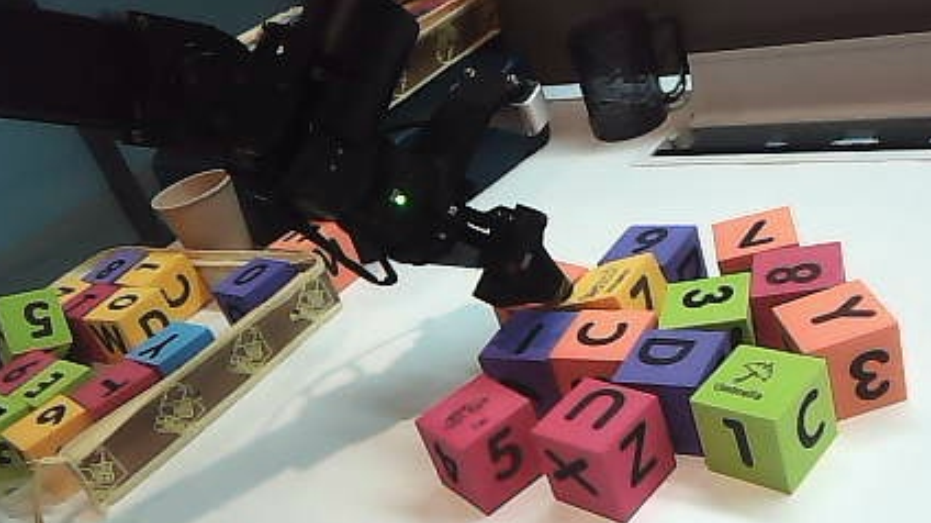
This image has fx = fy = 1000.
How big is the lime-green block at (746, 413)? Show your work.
Real size ≈ 7.8 cm
Opposite edges: (693, 404), (836, 430)
Size in the image = √((836 - 693)² + (430 - 404)²) = 145 px
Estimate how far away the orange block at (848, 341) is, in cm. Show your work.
Real size ≈ 6.9 cm
Opposite edges: (820, 292), (886, 404)
Size in the image = √((886 - 820)² + (404 - 292)²) = 130 px
Depth = focal length × real size / size in the image = 1000 × 6.9 / 130 = 53.1 cm
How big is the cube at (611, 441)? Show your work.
Real size ≈ 8.0 cm
Opposite edges: (556, 497), (655, 398)
Size in the image = √((655 - 556)² + (497 - 398)²) = 140 px
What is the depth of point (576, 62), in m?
0.951
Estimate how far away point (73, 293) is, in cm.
92.5
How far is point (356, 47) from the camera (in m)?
0.525
